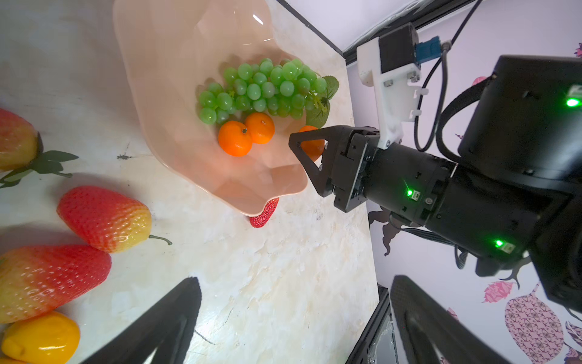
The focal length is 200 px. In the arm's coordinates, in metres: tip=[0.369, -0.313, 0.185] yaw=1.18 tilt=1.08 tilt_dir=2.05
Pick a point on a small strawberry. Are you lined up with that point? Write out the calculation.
Small strawberry: at (110, 219)
Spot straight below the gripper: (160, 261)
Error right in the picture ≈ -0.049 m
Error up in the picture ≈ 0.034 m
Picture right, in the arm's axes = (cos(yaw), sin(yaw)) = (cos(1.18), sin(1.18)) = (0.381, 0.925)
Picture up, in the arm's axes = (-sin(yaw), cos(yaw)) = (-0.925, 0.381)
Move = error right * picture right + error up * picture up = -0.049 * (0.381, 0.925) + 0.034 * (-0.925, 0.381) = (-0.050, -0.032) m
Target = tip + move = (0.369, -0.313) + (-0.050, -0.032) = (0.319, -0.345) m
Distance to move = sqrt((-0.050)^2 + (-0.032)^2) = 0.059 m
Lined up (within 0.02 m)? 0.059 >= 0.02, so no
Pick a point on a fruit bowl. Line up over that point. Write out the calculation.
Fruit bowl: at (182, 39)
Spot straight below the gripper: (160, 261)
Error right in the picture ≈ -0.022 m (measured in the arm's xy plane; from this camera angle, the point appears right of the landing spot)
Error up in the picture ≈ 0.209 m
Picture right, in the arm's axes = (cos(yaw), sin(yaw)) = (cos(1.18), sin(1.18)) = (0.381, 0.925)
Picture up, in the arm's axes = (-sin(yaw), cos(yaw)) = (-0.925, 0.381)
Move = error right * picture right + error up * picture up = -0.022 * (0.381, 0.925) + 0.209 * (-0.925, 0.381) = (-0.202, 0.059) m
Target = tip + move = (0.369, -0.313) + (-0.202, 0.059) = (0.167, -0.254) m
Distance to move = sqrt((-0.202)^2 + 0.059^2) = 0.210 m
Lined up already (within 0.02 m)? 0.210 >= 0.02, so no
